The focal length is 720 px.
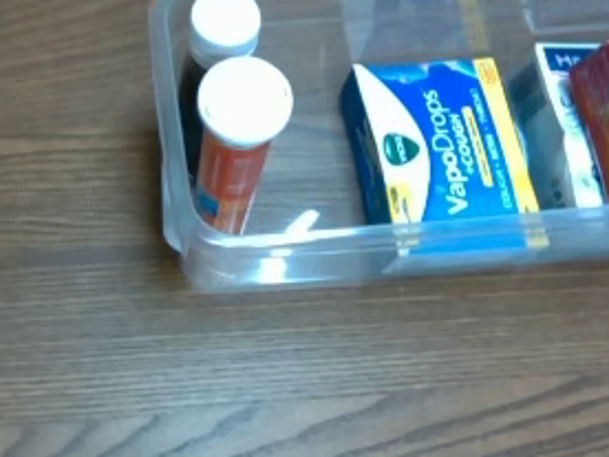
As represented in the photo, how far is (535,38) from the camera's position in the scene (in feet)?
1.41

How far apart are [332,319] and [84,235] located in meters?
0.14

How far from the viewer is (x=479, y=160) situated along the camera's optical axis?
1.313 ft

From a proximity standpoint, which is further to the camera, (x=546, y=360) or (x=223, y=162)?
(x=546, y=360)

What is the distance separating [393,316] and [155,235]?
13.4 cm

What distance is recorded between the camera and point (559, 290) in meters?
0.42

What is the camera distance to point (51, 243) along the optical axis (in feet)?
1.19

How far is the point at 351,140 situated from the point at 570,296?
14.6 cm

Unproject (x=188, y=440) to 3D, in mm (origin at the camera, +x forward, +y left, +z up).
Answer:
(344, 57, -104)

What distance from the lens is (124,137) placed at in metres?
0.40

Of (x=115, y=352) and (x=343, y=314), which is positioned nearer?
(x=115, y=352)

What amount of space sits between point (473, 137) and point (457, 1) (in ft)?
0.23

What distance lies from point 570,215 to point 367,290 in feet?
0.36

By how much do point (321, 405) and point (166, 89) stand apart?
17.5 cm

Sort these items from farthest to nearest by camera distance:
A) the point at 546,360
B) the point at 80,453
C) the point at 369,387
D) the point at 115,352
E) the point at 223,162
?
the point at 546,360 → the point at 369,387 → the point at 115,352 → the point at 80,453 → the point at 223,162

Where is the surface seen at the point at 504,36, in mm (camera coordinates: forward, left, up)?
(419, -103, 102)

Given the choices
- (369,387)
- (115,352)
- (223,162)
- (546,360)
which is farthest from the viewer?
(546,360)

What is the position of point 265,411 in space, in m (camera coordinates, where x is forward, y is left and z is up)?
(0.359, 0.020, -0.092)

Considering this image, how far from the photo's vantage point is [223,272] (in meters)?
0.34

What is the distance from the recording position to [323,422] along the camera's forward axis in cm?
36.4

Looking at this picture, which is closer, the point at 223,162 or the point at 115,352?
the point at 223,162

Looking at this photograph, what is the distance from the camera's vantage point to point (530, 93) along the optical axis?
43.2cm

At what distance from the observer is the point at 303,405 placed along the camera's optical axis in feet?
1.20
